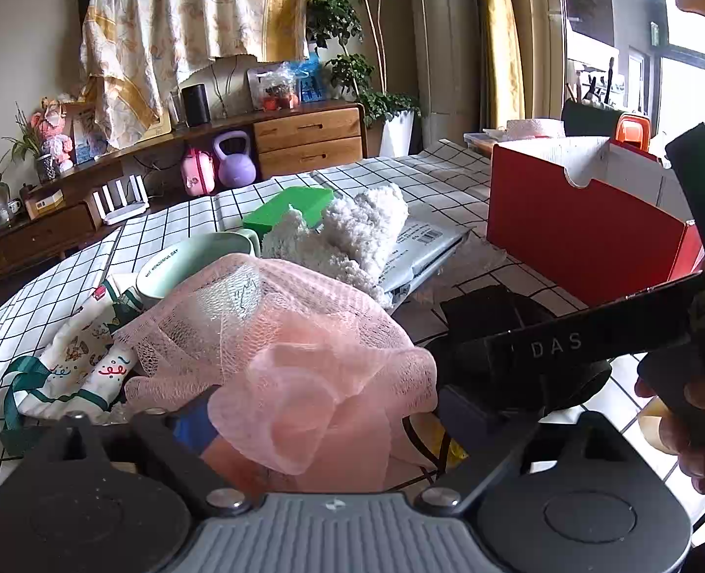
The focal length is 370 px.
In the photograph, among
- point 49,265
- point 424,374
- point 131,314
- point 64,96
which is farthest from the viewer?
point 49,265

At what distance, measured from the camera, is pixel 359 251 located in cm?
23.2

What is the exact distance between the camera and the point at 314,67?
5.263ft

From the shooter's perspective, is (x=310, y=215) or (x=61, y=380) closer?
(x=61, y=380)

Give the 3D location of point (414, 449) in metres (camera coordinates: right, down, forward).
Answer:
(0.034, 0.085, 0.178)

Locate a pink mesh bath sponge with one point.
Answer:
(289,358)

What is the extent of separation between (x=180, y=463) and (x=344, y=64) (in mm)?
1833

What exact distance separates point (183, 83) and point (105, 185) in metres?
0.609

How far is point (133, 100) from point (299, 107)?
0.790 metres

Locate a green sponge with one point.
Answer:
(289, 205)

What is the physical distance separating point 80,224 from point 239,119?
0.864m

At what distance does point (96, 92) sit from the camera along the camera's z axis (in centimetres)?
119.4

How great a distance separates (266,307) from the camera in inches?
5.93

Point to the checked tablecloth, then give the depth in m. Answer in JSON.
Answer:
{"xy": [181, 220], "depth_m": 0.477}

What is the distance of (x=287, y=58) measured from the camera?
4.801ft

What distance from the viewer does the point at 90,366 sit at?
0.783 feet

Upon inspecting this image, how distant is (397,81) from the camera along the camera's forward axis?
166.5 centimetres

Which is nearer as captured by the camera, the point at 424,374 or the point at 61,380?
the point at 424,374

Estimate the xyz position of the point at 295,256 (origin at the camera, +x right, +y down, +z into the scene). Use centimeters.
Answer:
(-3.9, -2.1, 25.0)

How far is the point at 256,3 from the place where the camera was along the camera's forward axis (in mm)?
1286

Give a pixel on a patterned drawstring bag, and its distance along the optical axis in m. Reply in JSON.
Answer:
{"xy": [83, 358], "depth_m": 0.240}
